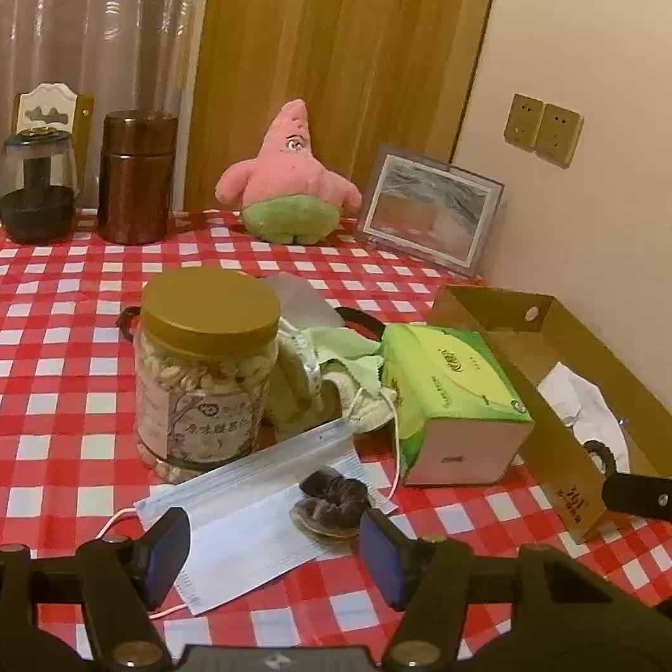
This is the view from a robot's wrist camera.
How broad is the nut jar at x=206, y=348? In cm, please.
9.5 centimeters
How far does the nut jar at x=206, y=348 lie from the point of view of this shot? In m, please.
0.280 meters
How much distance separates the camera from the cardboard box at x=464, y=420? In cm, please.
33.0 centimeters
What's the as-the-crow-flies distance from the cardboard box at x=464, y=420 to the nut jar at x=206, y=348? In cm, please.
19.2 centimeters
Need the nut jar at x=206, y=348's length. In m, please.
0.143 meters
